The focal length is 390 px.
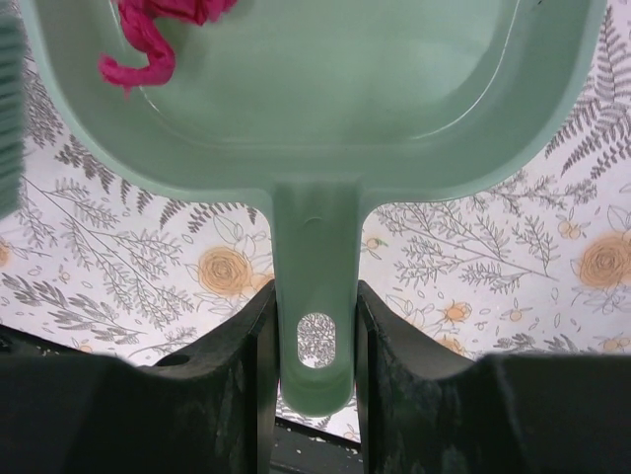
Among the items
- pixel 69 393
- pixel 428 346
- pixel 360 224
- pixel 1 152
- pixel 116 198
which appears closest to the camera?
pixel 69 393

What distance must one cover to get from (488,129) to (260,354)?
94mm

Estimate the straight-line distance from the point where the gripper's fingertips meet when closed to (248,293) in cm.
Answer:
15.8

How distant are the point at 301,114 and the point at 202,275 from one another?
19.6 cm

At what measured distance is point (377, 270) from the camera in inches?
11.44

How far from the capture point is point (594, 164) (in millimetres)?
265

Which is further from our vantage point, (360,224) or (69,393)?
(360,224)

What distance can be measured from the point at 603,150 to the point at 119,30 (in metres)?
0.295

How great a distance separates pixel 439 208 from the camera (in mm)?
275

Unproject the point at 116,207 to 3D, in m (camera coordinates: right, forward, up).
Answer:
(-0.144, 0.273, 0.024)

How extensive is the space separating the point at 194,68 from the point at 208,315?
0.219 meters

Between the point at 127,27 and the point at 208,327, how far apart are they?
23.9cm

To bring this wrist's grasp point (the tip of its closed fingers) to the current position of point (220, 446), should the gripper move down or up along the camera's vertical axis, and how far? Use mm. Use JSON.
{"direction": "down", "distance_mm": 17}

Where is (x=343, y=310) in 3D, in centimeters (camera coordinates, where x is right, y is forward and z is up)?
(0.8, 12.4, -2.2)

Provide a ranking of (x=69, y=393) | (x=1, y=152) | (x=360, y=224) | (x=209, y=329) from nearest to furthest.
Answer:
(x=69, y=393) < (x=360, y=224) < (x=1, y=152) < (x=209, y=329)

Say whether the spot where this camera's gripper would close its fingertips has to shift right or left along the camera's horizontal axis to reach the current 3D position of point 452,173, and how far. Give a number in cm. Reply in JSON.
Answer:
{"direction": "right", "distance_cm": 4.0}

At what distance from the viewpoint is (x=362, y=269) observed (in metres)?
0.290

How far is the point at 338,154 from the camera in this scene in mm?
124

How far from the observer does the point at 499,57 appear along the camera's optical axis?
118 mm

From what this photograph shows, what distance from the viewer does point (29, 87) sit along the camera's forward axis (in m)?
0.245

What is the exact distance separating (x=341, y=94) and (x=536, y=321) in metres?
0.272

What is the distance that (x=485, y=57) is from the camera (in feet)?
0.391

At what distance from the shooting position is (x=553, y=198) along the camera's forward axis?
273 mm

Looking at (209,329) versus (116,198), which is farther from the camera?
(209,329)

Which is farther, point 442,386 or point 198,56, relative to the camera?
point 198,56

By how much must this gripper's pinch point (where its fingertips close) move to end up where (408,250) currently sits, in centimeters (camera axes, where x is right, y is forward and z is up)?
(6.8, 13.6, 1.3)

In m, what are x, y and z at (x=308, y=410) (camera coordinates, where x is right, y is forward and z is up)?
(-0.004, 0.129, -0.056)
